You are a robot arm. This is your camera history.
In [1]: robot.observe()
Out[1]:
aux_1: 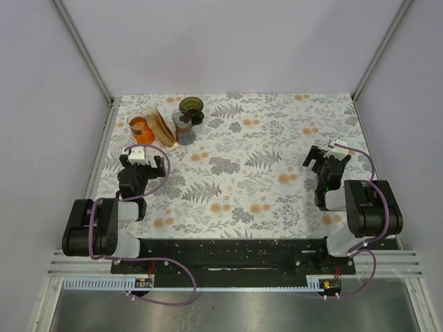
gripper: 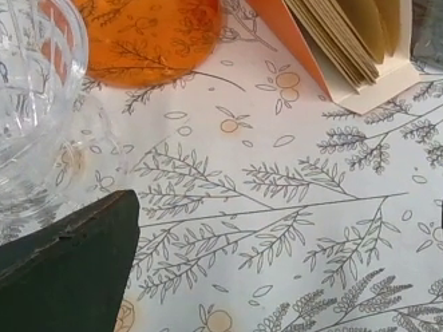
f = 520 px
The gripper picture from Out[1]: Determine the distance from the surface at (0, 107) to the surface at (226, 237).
That's roughly 12.4 cm.
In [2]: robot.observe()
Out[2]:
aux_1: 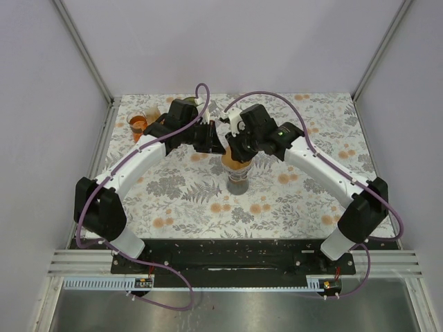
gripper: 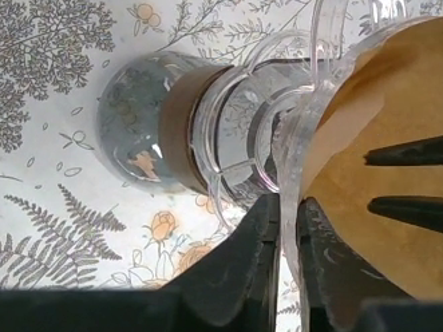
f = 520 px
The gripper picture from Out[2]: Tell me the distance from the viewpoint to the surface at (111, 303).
I'd say 4.1 cm.
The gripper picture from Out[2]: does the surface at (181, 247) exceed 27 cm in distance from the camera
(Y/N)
Y
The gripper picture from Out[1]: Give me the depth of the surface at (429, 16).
Approximately 25.6 cm.
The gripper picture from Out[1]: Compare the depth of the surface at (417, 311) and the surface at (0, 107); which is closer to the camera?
The surface at (417, 311) sits closer.
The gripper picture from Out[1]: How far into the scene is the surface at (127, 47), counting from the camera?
Maybe 27.4 cm.
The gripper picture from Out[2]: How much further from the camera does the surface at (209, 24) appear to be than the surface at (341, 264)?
Estimated 25.9 cm.
